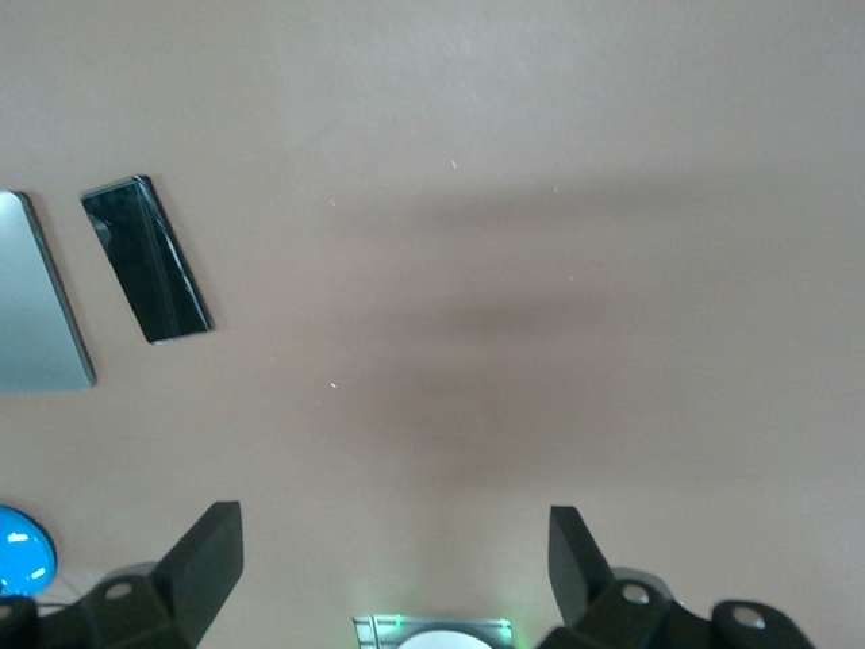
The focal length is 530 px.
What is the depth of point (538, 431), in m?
0.541
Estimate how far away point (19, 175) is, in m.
0.498
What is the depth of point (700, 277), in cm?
46.5
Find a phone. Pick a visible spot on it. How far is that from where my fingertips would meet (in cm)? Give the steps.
Where the fingertips would meet: at (401, 517), depth: about 16.4 cm
Phone: at (146, 258), depth: about 50.8 cm
Forward = object depth - fingertip depth = 50.8 - 16.4 = 34.4 cm
Right of the fingertips: about -27.2 cm
Down from the fingertips: about -12.6 cm
Straight-line distance = sqrt(forward^2 + right^2 + down^2) = sqrt(34.4^2 + (-27.2)^2 + (-12.6)^2) = 45.6 cm
